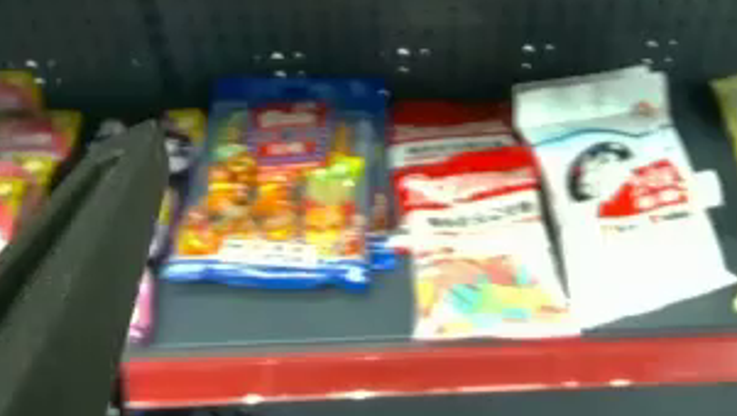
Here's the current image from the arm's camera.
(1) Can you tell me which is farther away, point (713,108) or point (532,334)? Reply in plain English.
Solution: Point (713,108) is farther.
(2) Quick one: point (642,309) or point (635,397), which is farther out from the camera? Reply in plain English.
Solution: Point (635,397) is further away.
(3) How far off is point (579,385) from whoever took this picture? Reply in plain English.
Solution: Around 0.628 m.
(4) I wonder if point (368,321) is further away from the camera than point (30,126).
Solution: No
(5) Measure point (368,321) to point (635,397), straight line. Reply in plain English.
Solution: roughly 0.524 m
